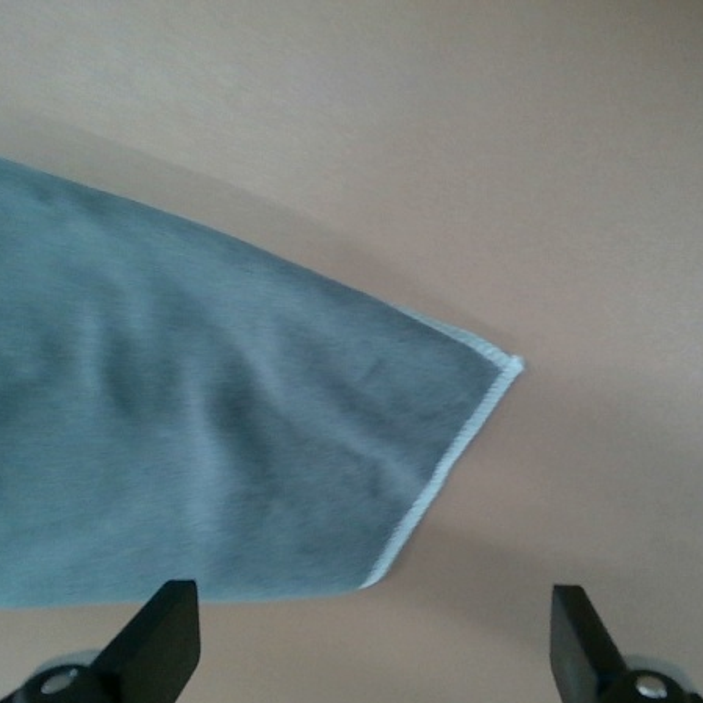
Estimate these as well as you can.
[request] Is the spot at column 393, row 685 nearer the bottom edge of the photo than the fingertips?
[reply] Yes.
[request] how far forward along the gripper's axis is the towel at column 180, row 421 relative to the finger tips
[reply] Approx. 11.6 cm.
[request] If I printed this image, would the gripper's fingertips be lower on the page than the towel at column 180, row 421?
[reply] Yes.
